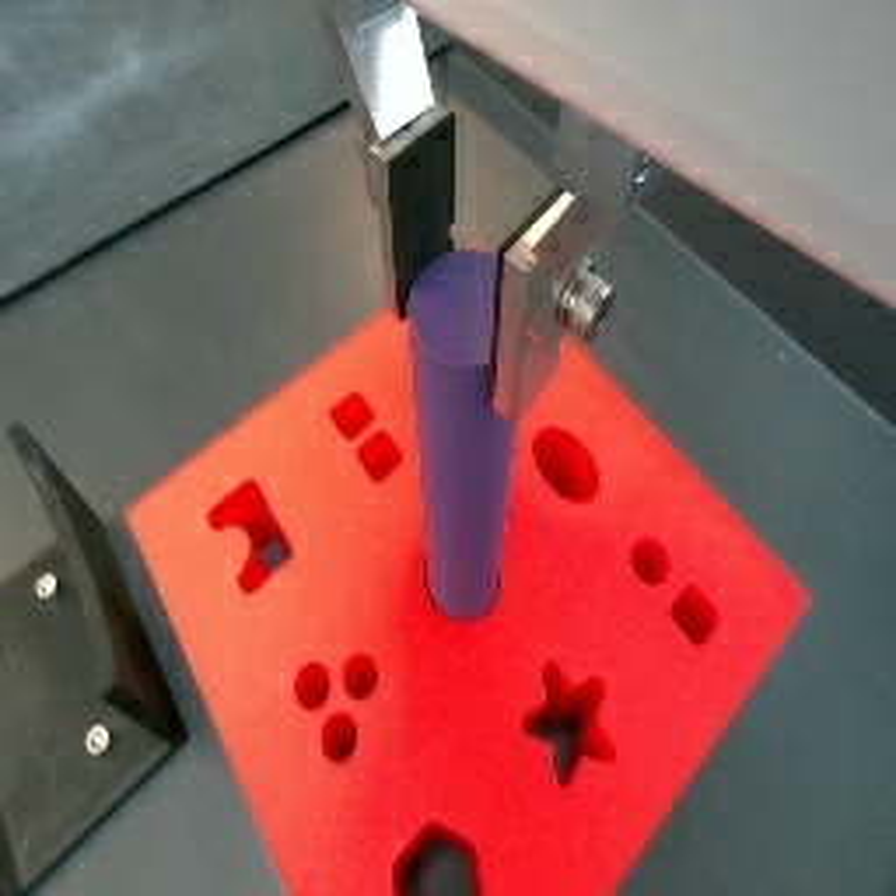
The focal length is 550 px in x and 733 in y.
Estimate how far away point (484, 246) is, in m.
0.411
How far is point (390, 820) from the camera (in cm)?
20.8
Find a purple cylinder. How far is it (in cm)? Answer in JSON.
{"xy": [463, 442], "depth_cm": 15.8}
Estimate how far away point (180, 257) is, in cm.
40.9
